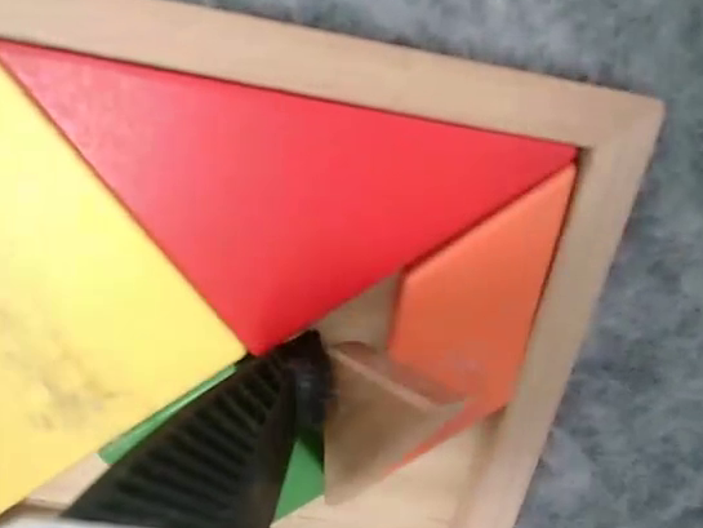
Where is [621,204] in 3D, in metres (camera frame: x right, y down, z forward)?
(0.047, -0.010, 0.102)

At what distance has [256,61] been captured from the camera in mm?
92

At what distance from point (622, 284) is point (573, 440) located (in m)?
0.038

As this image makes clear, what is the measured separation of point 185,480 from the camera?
0.085 metres

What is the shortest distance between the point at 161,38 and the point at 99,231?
3.5 cm

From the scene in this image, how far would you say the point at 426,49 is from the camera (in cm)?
10.1

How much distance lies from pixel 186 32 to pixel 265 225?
0.033 m

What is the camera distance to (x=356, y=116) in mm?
95

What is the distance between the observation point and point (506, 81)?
0.094 m

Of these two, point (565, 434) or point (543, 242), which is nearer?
point (543, 242)

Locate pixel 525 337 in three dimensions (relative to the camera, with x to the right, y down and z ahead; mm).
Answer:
(33, 14, 111)

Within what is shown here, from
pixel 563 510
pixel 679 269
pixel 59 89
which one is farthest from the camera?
pixel 563 510

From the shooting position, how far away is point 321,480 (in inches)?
4.85

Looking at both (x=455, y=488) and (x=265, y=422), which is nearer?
(x=265, y=422)

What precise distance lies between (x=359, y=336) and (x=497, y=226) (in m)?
0.036

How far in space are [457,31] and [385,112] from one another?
0.81 inches

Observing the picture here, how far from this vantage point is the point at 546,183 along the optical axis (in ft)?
0.327

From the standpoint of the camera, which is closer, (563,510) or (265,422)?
(265,422)

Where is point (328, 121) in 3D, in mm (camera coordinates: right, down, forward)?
(-4, -23, 96)

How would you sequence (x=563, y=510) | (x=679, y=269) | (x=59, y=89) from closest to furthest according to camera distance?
(x=59, y=89) < (x=679, y=269) < (x=563, y=510)

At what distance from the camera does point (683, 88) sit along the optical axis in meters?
0.104

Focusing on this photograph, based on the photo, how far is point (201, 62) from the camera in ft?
0.304

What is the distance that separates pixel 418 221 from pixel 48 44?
2.61 inches
